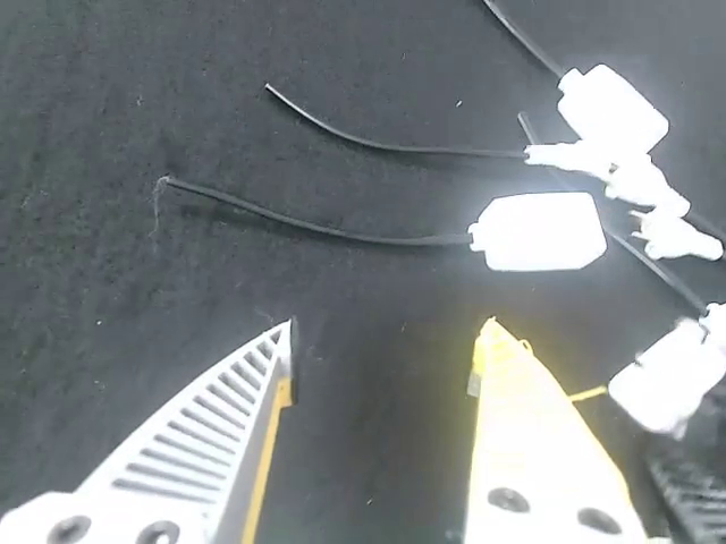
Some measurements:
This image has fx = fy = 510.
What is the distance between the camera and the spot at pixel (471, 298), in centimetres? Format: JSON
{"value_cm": 21.8}

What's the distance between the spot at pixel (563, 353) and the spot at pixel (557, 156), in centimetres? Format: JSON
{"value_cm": 8.9}

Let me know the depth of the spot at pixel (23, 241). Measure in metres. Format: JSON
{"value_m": 0.184}

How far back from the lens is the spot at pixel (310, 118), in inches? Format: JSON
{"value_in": 9.0}

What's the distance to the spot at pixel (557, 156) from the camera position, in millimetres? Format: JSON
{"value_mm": 237}

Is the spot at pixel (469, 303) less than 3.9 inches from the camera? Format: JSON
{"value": false}

